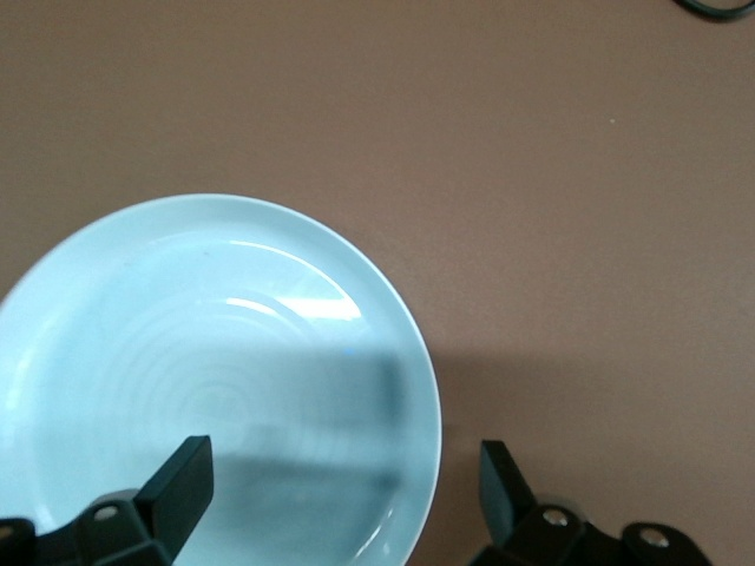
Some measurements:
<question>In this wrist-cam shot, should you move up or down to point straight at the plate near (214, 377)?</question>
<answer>Up.</answer>
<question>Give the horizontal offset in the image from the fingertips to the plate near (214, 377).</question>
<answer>Left by 5.9 cm.</answer>
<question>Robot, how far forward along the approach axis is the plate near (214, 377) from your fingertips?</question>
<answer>3.1 cm.</answer>
